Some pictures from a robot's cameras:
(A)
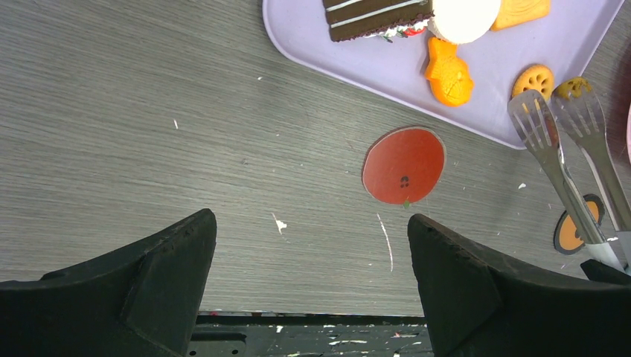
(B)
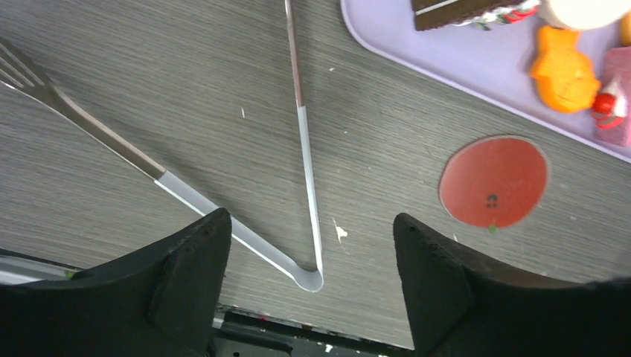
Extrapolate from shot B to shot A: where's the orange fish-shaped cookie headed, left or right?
Left.
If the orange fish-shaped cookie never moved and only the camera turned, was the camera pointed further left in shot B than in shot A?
Yes.
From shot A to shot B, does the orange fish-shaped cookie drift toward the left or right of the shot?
Right.
